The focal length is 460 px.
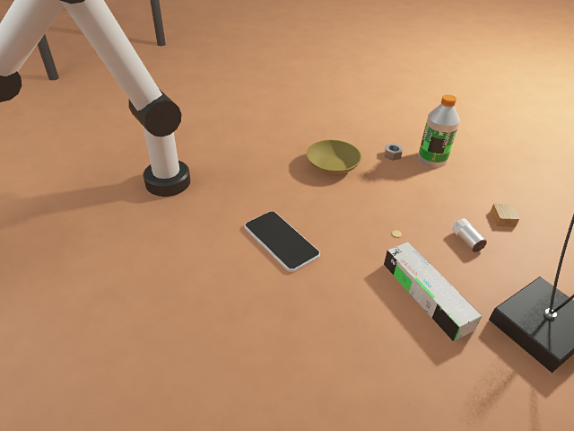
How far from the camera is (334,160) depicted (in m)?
1.08

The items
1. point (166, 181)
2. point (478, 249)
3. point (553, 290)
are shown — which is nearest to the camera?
point (553, 290)

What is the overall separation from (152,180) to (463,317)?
64.2 centimetres

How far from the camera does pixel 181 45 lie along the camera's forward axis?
1577 mm

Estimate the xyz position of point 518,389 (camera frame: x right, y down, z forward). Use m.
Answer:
(0.333, 0.250, 0.664)

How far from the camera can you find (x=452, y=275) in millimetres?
824

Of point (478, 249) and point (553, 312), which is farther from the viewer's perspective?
point (478, 249)

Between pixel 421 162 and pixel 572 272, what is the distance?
392 millimetres

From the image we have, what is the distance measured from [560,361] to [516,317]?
83mm

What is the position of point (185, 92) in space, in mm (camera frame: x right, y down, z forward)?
(-291, -350, 1318)

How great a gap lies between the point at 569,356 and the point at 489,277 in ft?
0.58

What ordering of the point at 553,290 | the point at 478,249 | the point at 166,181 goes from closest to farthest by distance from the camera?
1. the point at 553,290
2. the point at 478,249
3. the point at 166,181

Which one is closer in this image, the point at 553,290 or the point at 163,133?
the point at 553,290

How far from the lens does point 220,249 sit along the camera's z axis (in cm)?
85.9

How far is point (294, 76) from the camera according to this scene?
1.41 metres

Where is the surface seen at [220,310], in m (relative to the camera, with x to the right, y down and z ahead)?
(-0.109, 0.155, 0.755)

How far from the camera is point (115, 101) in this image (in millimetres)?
1269

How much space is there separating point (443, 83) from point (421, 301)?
0.87 meters

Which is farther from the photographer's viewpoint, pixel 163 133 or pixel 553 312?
pixel 163 133

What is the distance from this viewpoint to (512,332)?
2.355 feet

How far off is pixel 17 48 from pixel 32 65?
804 millimetres

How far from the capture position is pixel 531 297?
74.6cm

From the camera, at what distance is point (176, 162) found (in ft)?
3.13
